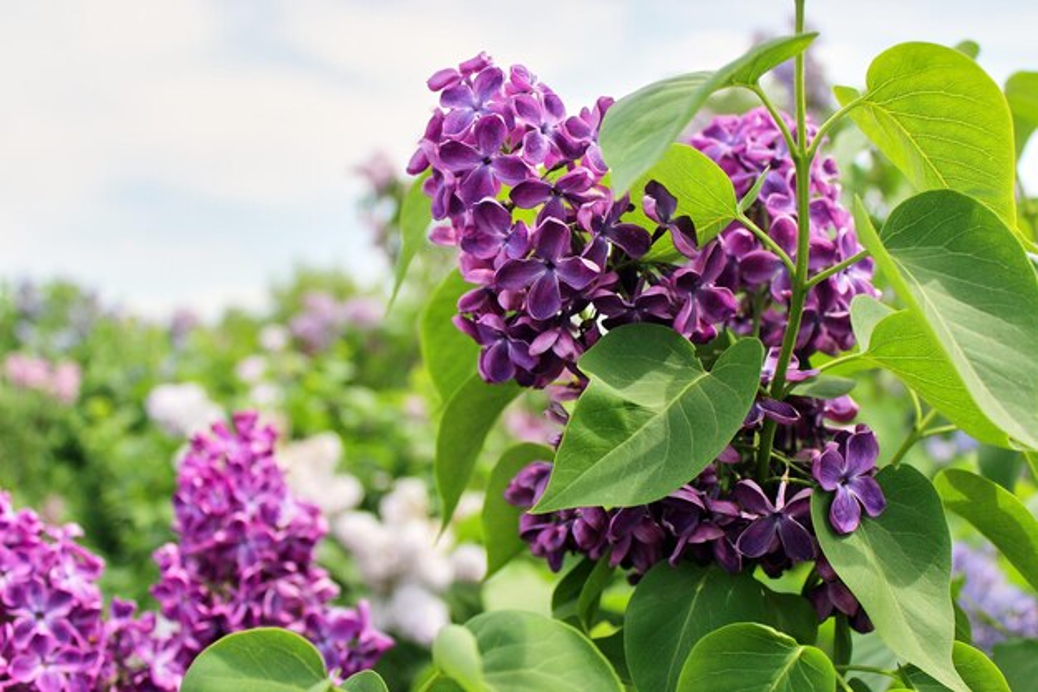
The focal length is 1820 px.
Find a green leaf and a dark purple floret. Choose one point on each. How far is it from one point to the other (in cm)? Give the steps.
Green leaf: at (649, 417), depth ≈ 39.6 cm
Dark purple floret: at (849, 478), depth ≈ 41.7 cm
Gap in the image plane ≈ 5.0 cm
Depth gap = 41.7 - 39.6 = 2.1 cm
Straight-line distance = sqrt(gap in the image plane^2 + depth gap^2) = sqrt(5.0^2 + 2.1^2) = 5.4 cm
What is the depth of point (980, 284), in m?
0.390
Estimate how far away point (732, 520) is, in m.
0.425
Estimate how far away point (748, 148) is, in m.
0.472
